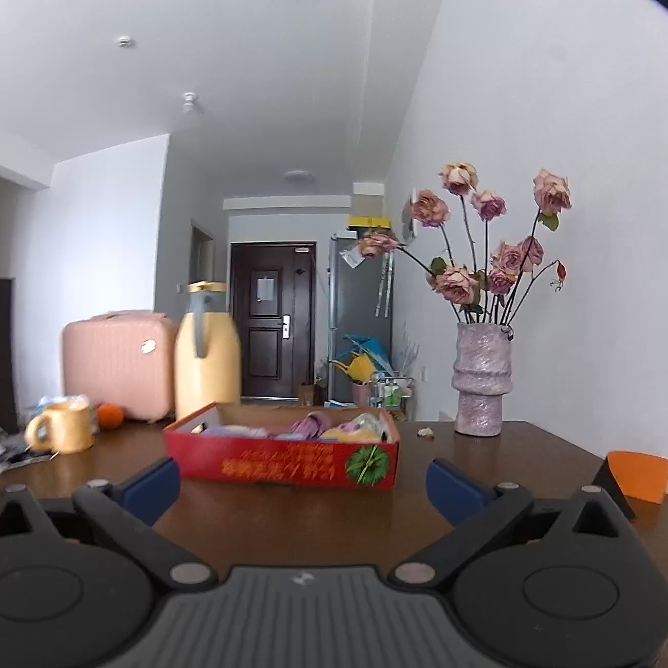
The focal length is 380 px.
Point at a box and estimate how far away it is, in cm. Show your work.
Pixel: (210, 458)
Edges: (164, 438), (398, 450)
Size in pixels = √((398 - 164)² + (450 - 438)²) = 234 px
Physical size ≈ 32.4 cm
Distance from the camera = focal length · physical size / size in pixels = 380 · 32.4 / 234 = 52.6 cm
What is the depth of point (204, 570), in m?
0.061
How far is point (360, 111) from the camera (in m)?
2.407
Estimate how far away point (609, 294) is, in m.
0.545
